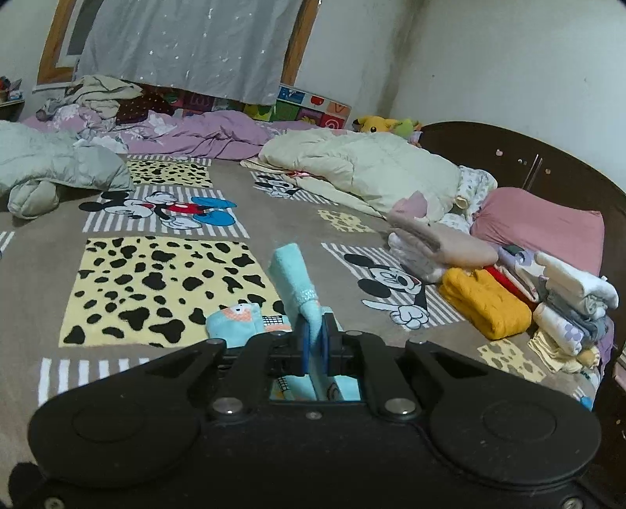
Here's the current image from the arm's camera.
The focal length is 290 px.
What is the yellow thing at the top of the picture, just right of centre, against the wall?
A yellow stuffed toy
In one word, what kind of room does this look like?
Bedroom
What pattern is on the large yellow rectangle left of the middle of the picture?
It has irregular black spots, like an animal print.
As seen in the photo, which lies farther from the camera: the point at (473, 190) or the point at (437, 134)?
The point at (437, 134) sits farther back.
Tell me how far into the scene the point near (164, 211) sits, measured from the camera. Measure in mm. Roughly is fine.
Roughly 569 mm.
I want to know how far the curtain near (188, 43) is from the camera. Measure in mm. Roughly is fine.
Estimated at 1081 mm.
